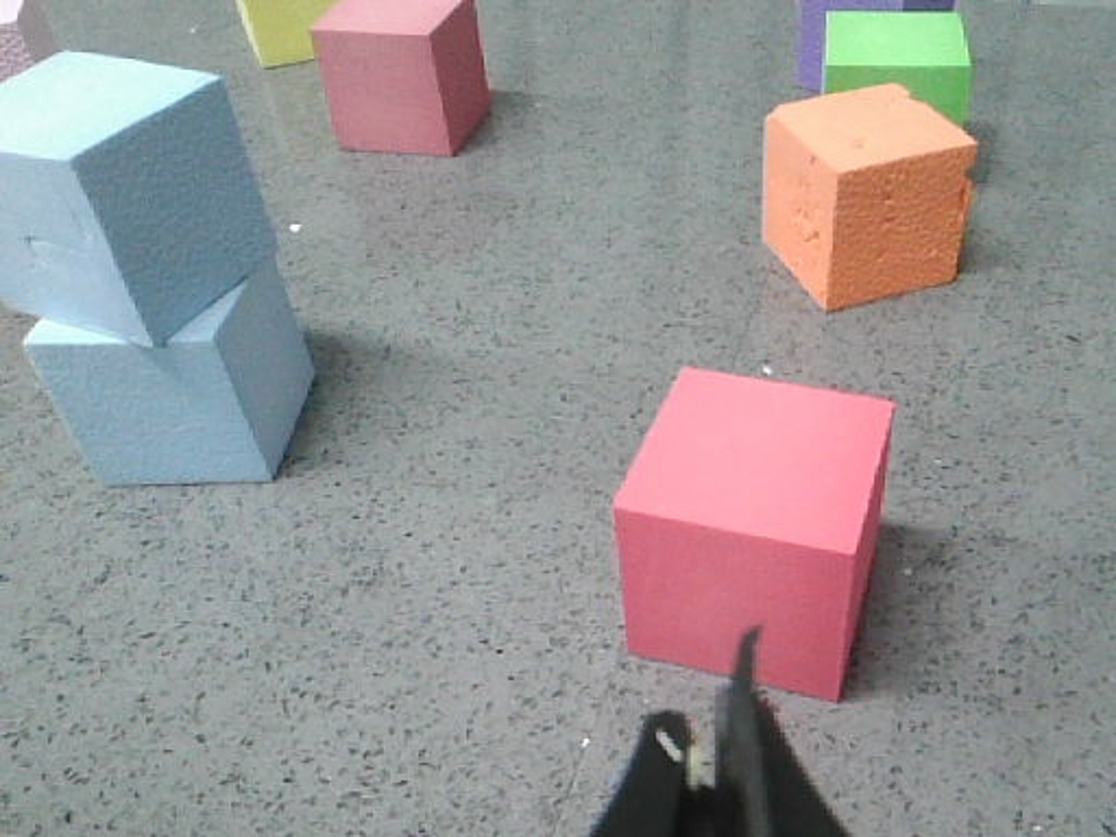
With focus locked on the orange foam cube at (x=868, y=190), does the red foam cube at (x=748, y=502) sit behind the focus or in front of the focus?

in front of the focus

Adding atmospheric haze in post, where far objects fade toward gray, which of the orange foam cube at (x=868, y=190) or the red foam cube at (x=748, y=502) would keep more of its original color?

the red foam cube

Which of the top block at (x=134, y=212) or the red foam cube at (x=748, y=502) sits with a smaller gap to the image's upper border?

the top block

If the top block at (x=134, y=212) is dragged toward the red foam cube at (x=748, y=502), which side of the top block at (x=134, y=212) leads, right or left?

right

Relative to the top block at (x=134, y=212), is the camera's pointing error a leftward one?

no

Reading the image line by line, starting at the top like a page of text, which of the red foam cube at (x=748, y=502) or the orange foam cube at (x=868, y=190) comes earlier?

the orange foam cube

